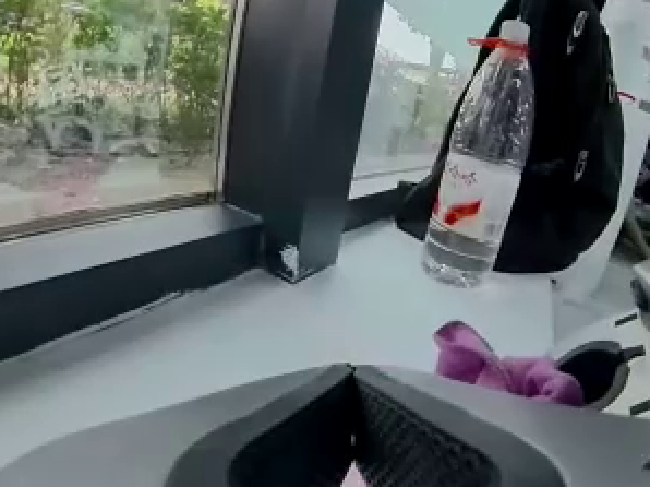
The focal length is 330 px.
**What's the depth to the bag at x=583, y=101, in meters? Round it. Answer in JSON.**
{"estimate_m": 0.36}

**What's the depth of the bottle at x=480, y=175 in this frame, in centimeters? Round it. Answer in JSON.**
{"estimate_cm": 34}

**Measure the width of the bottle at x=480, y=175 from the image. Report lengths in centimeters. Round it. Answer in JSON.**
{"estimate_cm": 9}

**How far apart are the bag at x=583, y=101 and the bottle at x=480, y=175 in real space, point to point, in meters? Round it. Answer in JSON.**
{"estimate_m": 0.19}

